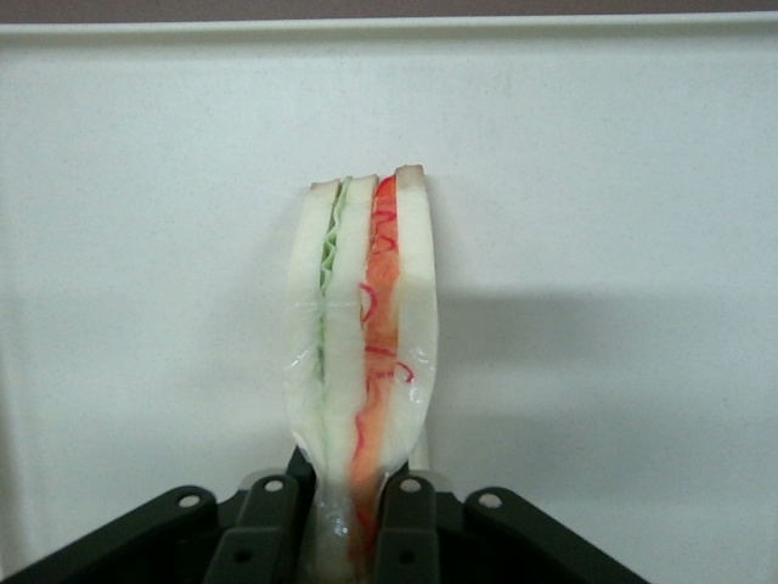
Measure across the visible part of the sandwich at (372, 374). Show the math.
Actual size ~ 4.3 cm
Endpoints: (282, 374), (435, 374)
Size in the image = 435 - 282 = 153 px
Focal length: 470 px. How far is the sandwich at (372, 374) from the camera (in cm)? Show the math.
Distance = focal length * actual size / size in the image = 470 * 4.3 / 153 = 13.2 cm
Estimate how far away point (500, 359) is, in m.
0.20
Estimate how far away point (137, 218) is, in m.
0.20
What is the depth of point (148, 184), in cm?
19.6
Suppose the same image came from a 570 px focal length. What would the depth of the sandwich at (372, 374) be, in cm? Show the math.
Distance = focal length * actual size / size in the image = 570 * 4.3 / 153 = 16.0 cm
